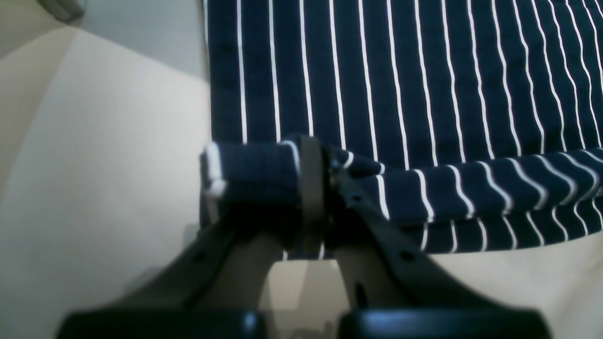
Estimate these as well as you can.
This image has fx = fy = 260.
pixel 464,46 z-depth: 22 centimeters.
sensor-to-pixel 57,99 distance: 18 centimeters.
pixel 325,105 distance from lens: 20 centimeters.
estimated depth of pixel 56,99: 18 centimeters.
